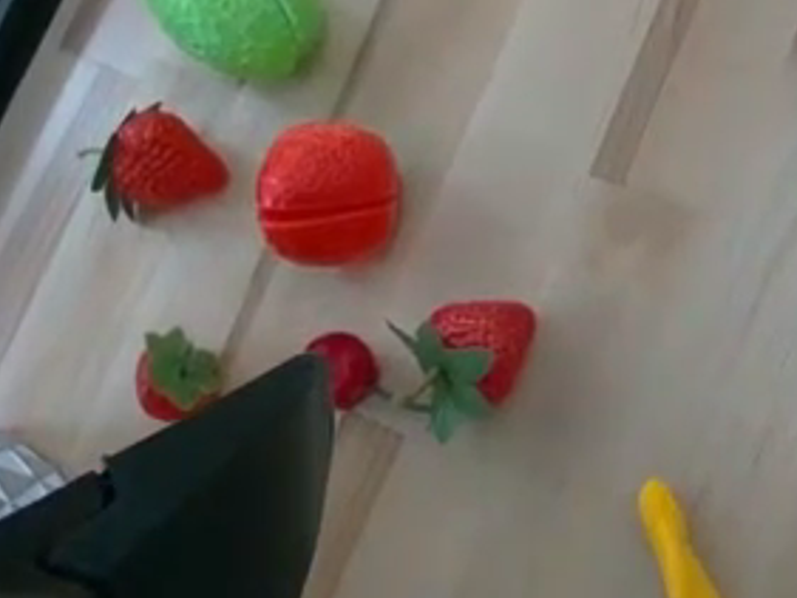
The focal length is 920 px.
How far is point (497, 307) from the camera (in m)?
0.27
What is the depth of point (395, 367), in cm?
28.7
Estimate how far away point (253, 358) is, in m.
0.30
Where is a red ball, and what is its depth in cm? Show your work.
Pixel: (327, 191)
Edges: (256, 194), (398, 194)
Apparent span = 398 - 256 = 142 px
True span ~ 4.1 cm
Depth = focal length * true span / apparent span = 920 * 4.1 / 142 = 26.6 cm
